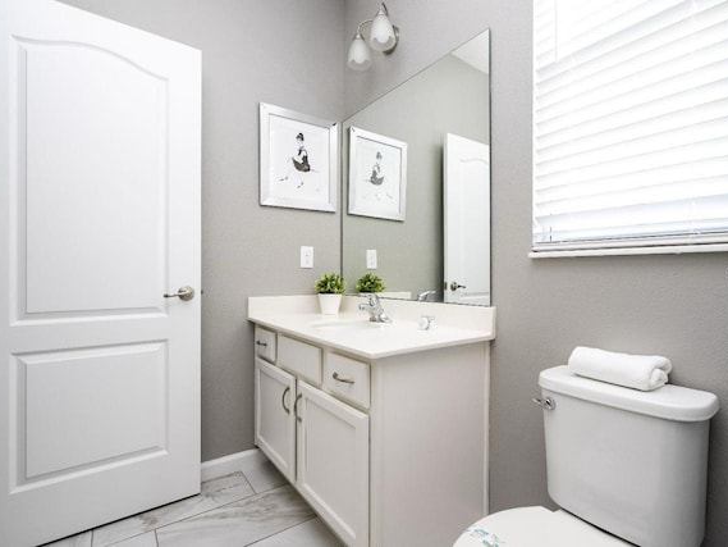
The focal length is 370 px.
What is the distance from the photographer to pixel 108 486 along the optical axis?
4.76 ft

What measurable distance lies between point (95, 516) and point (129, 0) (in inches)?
81.6

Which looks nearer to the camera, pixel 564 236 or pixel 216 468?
pixel 564 236

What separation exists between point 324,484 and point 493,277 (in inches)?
36.4

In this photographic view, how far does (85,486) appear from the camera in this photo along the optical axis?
141 centimetres

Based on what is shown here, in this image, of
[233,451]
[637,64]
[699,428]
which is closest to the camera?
[699,428]

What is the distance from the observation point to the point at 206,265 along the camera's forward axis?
175 cm

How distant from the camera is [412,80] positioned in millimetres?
1663

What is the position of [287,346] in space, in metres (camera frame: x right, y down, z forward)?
(-0.31, 0.30, 1.52)

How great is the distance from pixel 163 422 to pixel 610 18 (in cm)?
208

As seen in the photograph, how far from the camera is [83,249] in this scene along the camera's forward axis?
1.40m

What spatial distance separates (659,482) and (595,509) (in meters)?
0.17

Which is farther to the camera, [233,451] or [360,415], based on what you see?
[233,451]

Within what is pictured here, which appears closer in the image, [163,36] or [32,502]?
[32,502]

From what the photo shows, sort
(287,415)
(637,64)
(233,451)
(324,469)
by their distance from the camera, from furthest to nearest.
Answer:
(233,451) → (287,415) → (324,469) → (637,64)

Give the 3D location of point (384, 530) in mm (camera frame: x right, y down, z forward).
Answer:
(59, 724, 1034)

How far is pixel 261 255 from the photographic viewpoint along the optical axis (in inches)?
74.7

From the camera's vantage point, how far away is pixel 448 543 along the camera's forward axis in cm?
117

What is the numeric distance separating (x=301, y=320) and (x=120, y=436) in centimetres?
82

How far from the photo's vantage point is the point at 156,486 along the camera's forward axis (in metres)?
1.54

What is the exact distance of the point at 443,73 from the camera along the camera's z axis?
59.0 inches

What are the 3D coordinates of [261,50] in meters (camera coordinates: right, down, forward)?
(-0.52, -1.13, 1.89)

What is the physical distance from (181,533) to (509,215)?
5.47ft
